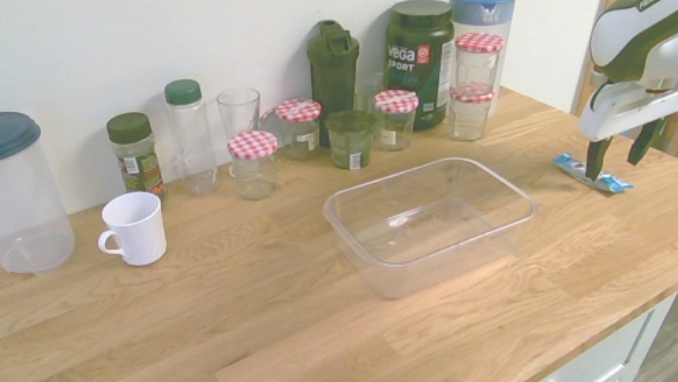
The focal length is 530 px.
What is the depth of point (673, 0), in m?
0.534
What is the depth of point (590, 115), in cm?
76.1
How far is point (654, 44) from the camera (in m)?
0.574
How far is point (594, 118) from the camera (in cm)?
75.6
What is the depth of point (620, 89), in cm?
73.8
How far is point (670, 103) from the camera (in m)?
0.786
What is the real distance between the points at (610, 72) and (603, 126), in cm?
14.3
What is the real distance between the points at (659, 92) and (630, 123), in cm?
5.5
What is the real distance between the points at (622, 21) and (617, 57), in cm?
4.0
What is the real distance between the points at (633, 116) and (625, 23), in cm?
22.2
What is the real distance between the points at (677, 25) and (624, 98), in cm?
22.0
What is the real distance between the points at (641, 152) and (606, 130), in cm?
14.7
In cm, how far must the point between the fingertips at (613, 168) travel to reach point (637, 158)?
4.2
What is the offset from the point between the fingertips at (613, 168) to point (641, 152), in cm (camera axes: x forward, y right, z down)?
-1.2, 3.9, -2.5
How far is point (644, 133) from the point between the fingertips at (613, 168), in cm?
6.9
